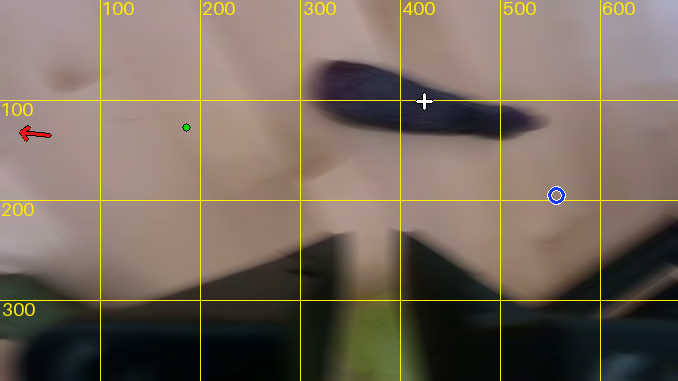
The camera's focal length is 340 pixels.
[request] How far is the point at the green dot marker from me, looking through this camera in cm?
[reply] 21.0
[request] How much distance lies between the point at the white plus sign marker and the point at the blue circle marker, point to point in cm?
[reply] 14.8
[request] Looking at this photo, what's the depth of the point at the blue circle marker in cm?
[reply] 26.8
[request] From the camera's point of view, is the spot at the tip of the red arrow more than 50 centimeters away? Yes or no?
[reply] no
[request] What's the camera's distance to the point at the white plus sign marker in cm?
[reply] 20.3
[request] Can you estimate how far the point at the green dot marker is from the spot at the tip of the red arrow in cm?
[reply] 8.9
